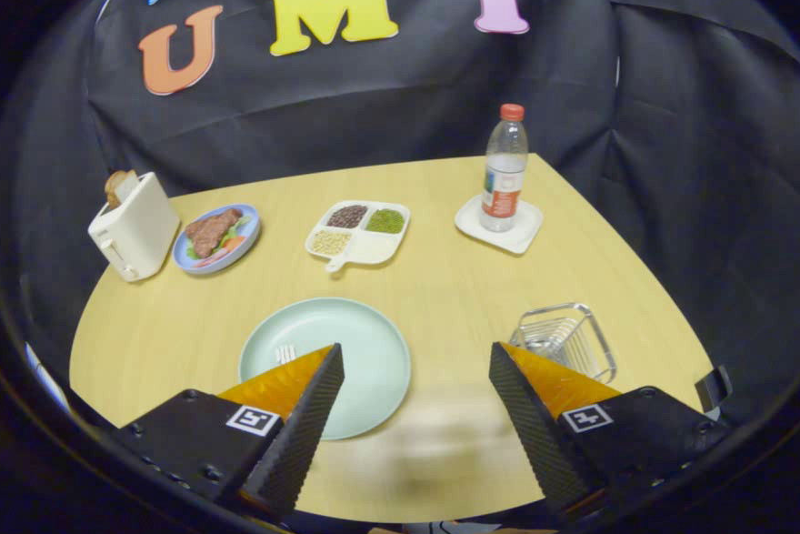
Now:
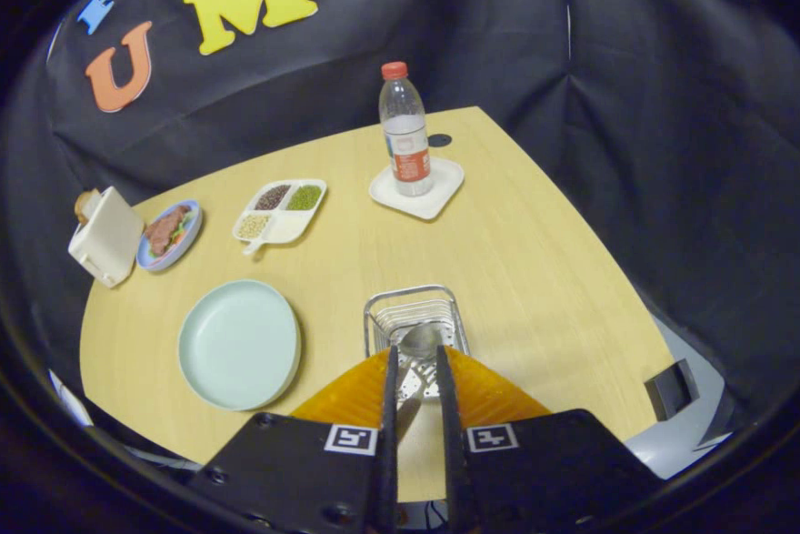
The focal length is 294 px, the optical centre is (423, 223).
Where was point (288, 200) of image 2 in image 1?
[368, 221]
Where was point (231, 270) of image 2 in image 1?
[302, 286]
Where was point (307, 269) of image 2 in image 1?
[398, 293]
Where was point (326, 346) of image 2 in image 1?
[431, 369]
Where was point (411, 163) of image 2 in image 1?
[507, 200]
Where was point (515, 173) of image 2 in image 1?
[581, 218]
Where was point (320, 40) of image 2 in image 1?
[395, 64]
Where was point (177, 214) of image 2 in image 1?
[229, 216]
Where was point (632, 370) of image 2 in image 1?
[685, 375]
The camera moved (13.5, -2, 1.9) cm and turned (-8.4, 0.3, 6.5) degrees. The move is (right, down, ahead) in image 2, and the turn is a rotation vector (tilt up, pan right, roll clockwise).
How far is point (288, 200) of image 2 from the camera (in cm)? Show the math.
Same point in image 1: (368, 221)
Lens distortion: too large to triangulate
Estimated depth ≈ 47.7 cm
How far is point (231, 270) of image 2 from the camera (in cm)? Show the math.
Same point in image 1: (302, 286)
Lens distortion: too large to triangulate
Estimated depth ≈ 38.3 cm
